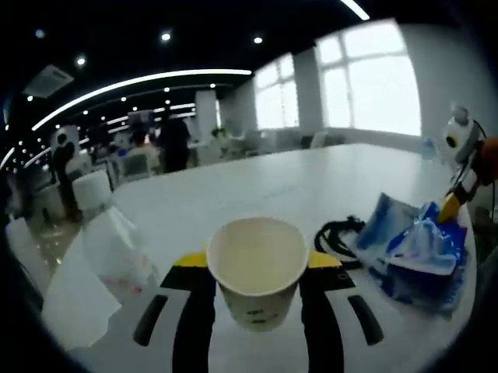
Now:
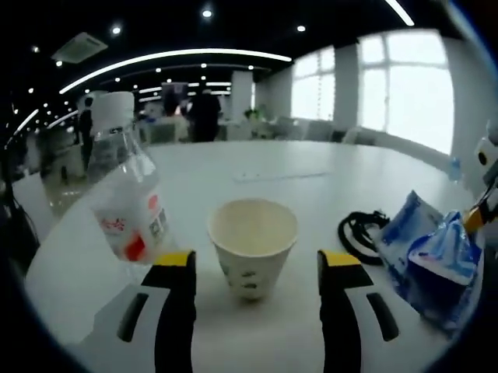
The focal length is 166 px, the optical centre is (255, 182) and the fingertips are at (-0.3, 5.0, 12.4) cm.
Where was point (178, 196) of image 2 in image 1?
[161, 234]
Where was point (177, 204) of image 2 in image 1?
[162, 244]
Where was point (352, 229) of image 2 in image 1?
[327, 242]
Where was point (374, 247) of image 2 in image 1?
[351, 253]
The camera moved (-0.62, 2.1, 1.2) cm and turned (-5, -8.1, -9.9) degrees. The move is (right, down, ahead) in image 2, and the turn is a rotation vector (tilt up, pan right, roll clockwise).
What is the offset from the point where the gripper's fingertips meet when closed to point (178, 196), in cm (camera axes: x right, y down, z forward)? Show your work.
Same point in image 1: (161, 234)
Lens distortion: too large to triangulate
Depth ≈ 31.6 cm
Right of the camera ≈ -16.0 cm
Down from the camera ≈ 2.9 cm
From the fingertips = (right, down, depth) - fingertips = (-16.0, 2.9, 31.6) - (-0.3, 5.0, 12.4) = (-15.7, -2.1, 19.2) cm
Between the fingers? no
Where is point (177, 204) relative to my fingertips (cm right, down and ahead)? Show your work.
Same point in image 1: (162, 244)
Lens distortion: too large to triangulate
Depth ≈ 28.4 cm
Right of the camera ≈ -14.6 cm
Down from the camera ≈ 4.3 cm
From the fingertips = (right, down, depth) - fingertips = (-14.6, 4.3, 28.4) - (-0.3, 5.0, 12.4) = (-14.3, -0.7, 16.0) cm
Between the fingers? no
